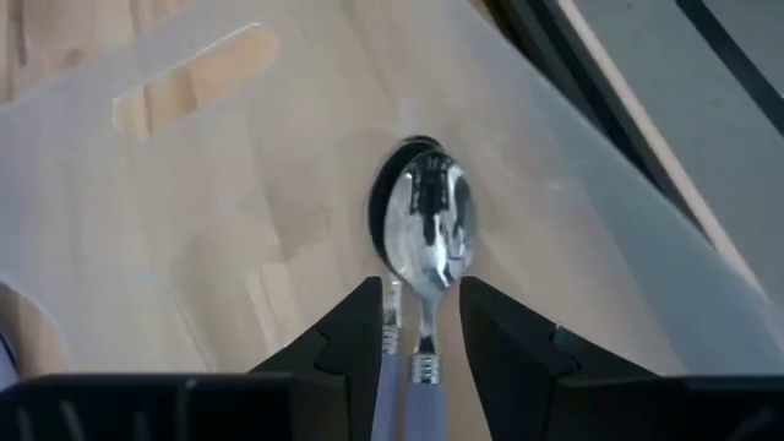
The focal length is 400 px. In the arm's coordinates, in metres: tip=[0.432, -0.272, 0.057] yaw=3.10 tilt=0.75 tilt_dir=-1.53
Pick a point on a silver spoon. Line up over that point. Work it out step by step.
Silver spoon: at (431, 210)
Going straight down, the gripper lands at: (426, 313)
Gap right in the image ≈ 0.003 m
Gap up in the image ≈ 0.034 m
Image right, in the arm's axes = (cos(yaw), sin(yaw)) = (cos(3.10), sin(3.10)) = (-0.999, 0.042)
Image up, in the arm's axes = (-sin(yaw), cos(yaw)) = (-0.042, -0.999)
Move = gap right × image right + gap up × image up = 0.003 × (-0.999, 0.042) + 0.034 × (-0.042, -0.999) = (-0.004, -0.034) m
Target = tip + move = (0.432, -0.272) + (-0.004, -0.034) = (0.428, -0.306) m
Length of the move = √((-0.004)² + (-0.034)²) = 0.034 m
Lined up before the move (within 0.02 m)? 0.034 ≥ 0.02, so no
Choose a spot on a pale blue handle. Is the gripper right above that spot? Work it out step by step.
Pale blue handle: at (425, 399)
Going straight down, the gripper lands at: (426, 313)
Gap right in the image ≈ -0.001 m
Gap up in the image ≈ -0.029 m
Image right, in the arm's axes = (cos(yaw), sin(yaw)) = (cos(3.10), sin(3.10)) = (-0.999, 0.042)
Image up, in the arm's axes = (-sin(yaw), cos(yaw)) = (-0.042, -0.999)
Move = gap right × image right + gap up × image up = -0.001 × (-0.999, 0.042) + (-0.029) × (-0.042, -0.999) = (0.002, 0.029) m
Target = tip + move = (0.432, -0.272) + (0.002, 0.029) = (0.434, -0.243) m
Length of the move = √(0.002² + 0.029²) = 0.029 m
Lined up (within 0.02 m)? 0.029 ≥ 0.02, so no
